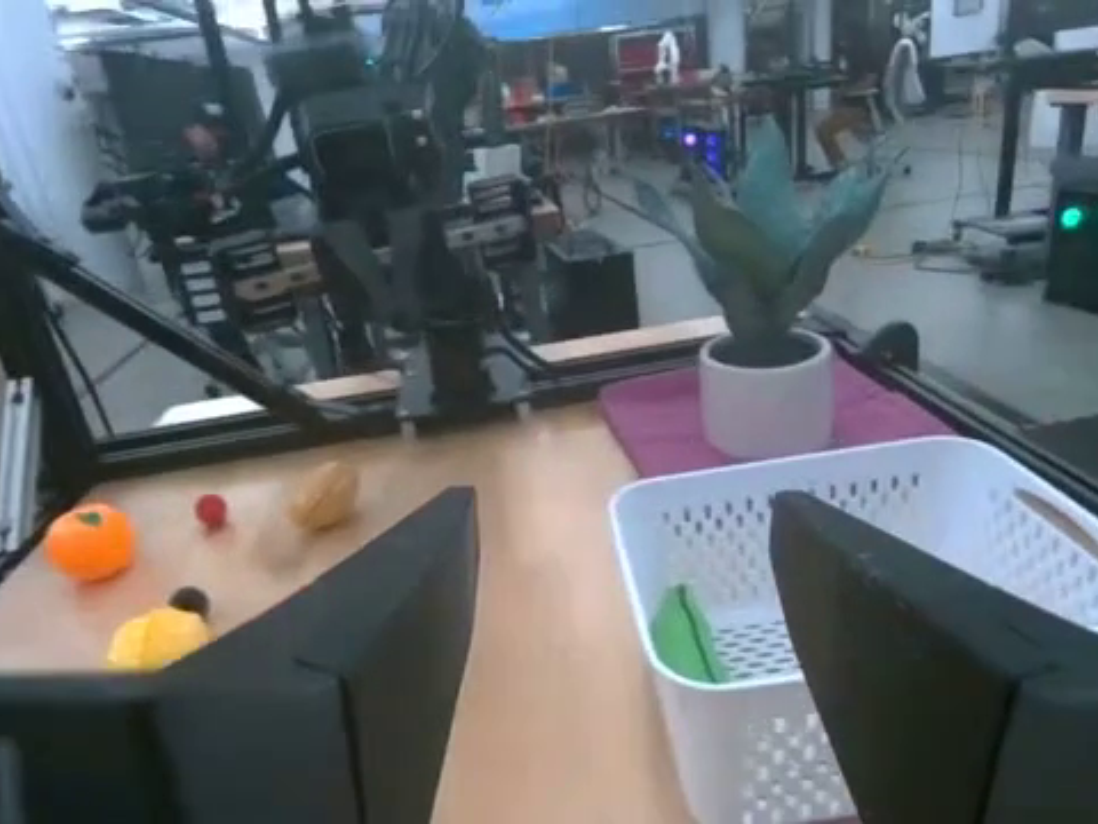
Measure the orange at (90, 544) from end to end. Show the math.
Real size: about 5.3 cm
Opposite edges: (73, 509), (107, 577)
Size in pixels = sqrt((107 - 73)^2 + (577 - 509)^2) = 76 px
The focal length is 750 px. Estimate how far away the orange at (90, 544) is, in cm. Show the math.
Distance from the camera = focal length * real size / size in pixels = 750 * 5.3 / 76 = 52.3 cm
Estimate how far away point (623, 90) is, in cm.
373.3
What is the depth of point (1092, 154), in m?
3.464
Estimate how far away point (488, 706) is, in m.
0.373
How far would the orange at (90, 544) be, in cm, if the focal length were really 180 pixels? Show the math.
Distance from the camera = focal length * real size / size in pixels = 180 * 5.3 / 76 = 12.6 cm
